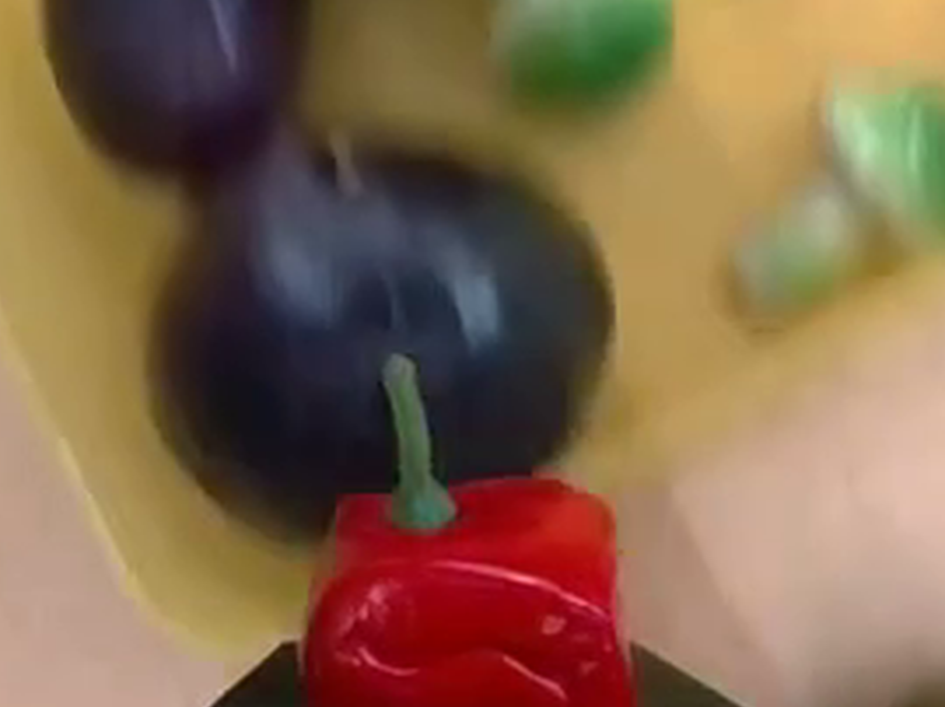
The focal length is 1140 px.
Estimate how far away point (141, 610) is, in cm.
21.4
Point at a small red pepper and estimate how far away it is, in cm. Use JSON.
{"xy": [467, 684], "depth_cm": 9.0}
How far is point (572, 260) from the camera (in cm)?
15.3
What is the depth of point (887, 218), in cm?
17.3
